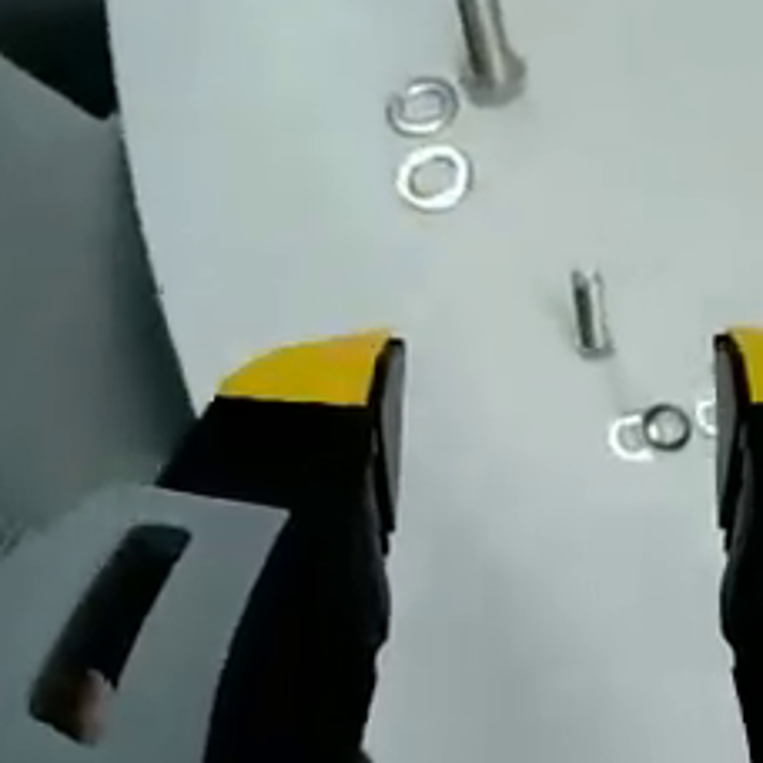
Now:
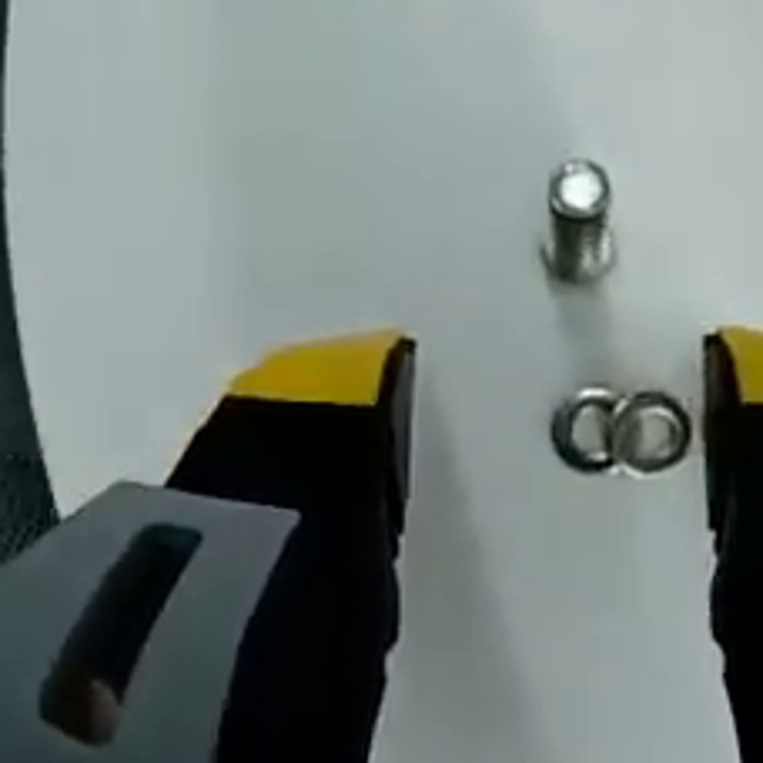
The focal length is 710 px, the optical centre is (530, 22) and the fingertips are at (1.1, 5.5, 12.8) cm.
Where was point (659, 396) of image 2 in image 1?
[667, 406]
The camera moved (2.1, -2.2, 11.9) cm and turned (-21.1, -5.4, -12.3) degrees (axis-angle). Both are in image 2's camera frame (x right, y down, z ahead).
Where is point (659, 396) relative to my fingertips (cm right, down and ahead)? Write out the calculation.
Same point in image 1: (667, 406)
Lens distortion: too large to triangulate
Depth by eye ~ 13.7 cm
Right of the camera ~ 2.8 cm
Down from the camera ~ 8.1 cm
Offset = (right, down, depth) - fingertips = (2.8, 8.1, 13.7) - (1.1, 5.5, 12.8) = (1.7, 2.6, 0.9) cm
Between the fingers? no
